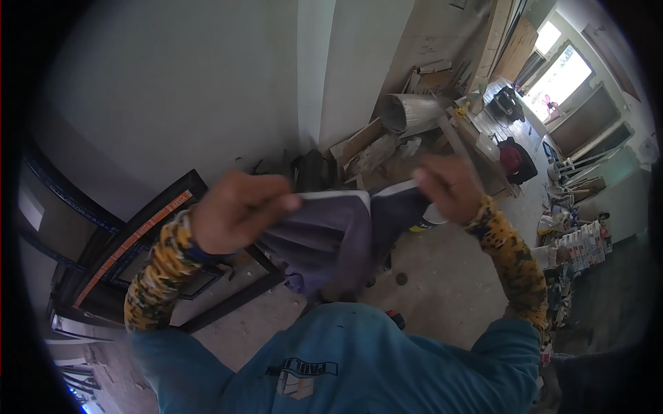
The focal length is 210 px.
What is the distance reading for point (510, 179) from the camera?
4.326 feet

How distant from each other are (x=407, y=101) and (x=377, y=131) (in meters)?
0.326

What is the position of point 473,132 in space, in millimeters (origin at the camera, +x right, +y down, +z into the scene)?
(1051, -637, 1372)

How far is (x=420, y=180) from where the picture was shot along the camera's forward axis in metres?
0.219

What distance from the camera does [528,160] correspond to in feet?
3.833

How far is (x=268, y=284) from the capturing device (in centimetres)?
131.0

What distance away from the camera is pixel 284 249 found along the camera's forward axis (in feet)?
0.942

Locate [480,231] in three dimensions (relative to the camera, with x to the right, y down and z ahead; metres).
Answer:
(0.181, 0.026, 0.233)

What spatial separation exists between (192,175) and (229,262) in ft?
2.843

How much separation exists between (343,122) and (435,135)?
4.336 feet

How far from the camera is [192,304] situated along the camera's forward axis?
1.226 m

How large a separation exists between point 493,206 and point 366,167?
136.0 centimetres

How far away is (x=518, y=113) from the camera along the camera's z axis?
1831 mm

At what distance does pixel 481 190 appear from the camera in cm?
22.9

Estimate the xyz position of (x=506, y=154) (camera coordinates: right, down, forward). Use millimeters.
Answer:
(1291, -449, 1248)

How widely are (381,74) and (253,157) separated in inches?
33.16

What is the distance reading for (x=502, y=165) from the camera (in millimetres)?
1310

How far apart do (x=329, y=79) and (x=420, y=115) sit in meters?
1.005
